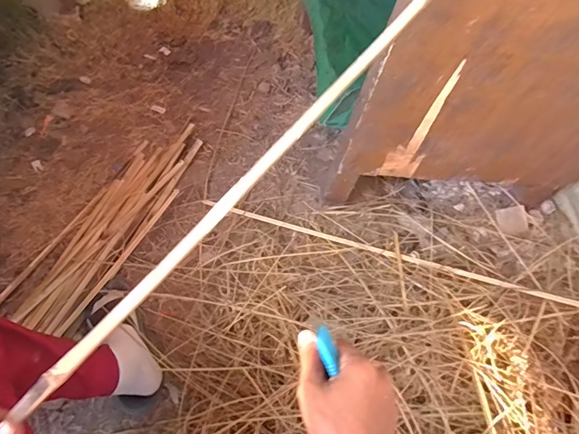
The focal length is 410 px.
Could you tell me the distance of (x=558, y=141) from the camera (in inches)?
34.63

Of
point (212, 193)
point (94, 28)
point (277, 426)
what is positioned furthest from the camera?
point (94, 28)

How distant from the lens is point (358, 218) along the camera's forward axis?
1006 mm

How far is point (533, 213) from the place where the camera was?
3.547ft

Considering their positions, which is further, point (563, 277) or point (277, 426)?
point (563, 277)

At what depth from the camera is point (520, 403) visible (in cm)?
76.5

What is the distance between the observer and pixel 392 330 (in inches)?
31.15

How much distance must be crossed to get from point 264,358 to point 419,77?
57.0 cm

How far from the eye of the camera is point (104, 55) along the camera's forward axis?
1.251 metres

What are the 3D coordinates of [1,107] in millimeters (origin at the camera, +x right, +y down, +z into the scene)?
(-842, -319, 1062)

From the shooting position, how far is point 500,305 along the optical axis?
850 mm

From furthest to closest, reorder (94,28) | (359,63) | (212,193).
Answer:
(94,28) > (212,193) > (359,63)

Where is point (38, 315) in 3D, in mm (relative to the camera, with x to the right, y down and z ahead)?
(-535, 210, 798)

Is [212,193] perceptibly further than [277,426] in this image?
Yes

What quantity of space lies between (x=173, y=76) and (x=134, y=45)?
22.8 centimetres

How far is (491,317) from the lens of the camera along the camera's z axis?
83.0cm

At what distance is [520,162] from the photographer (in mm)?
921

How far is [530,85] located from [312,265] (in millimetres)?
503

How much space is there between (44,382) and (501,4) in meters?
0.741

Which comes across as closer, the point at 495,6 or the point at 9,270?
the point at 495,6

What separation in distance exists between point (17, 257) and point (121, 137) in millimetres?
421

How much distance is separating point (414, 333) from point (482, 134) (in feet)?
1.299

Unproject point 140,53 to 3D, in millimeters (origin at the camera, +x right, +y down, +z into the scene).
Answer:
(-502, -549, 1285)
